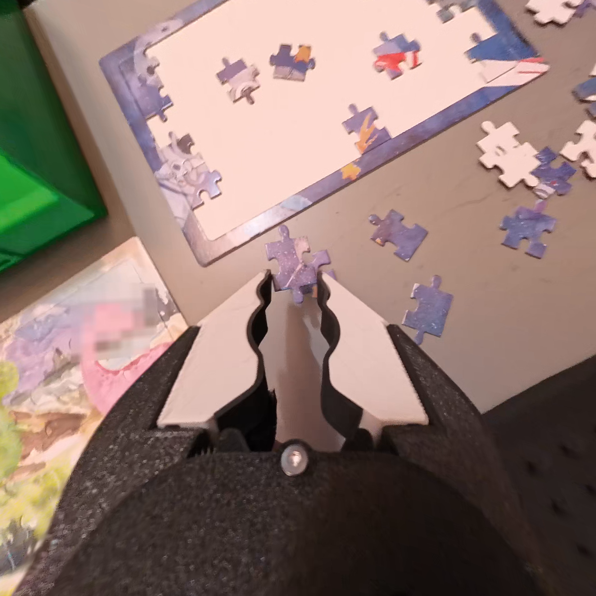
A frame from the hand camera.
Is the point at (x=84, y=427) in front of the point at (x=117, y=523), as seen from the camera?
A: No B: Yes
-> A
Report the depth value at the point at (x=268, y=378).
A: 14 inches B: 7 inches
-> B
the puzzle frame board at (x=435, y=129) vs the point at (x=84, y=109), which is further away
A: the point at (x=84, y=109) B: the puzzle frame board at (x=435, y=129)
-> A
what's the real distance the puzzle frame board at (x=435, y=129) to the point at (x=268, y=378)
A: 17 inches B: 9 inches
-> B
Which of the point at (x=170, y=119) and the point at (x=565, y=469) is at the greater distance from the camera?
A: the point at (x=170, y=119) B: the point at (x=565, y=469)
-> A
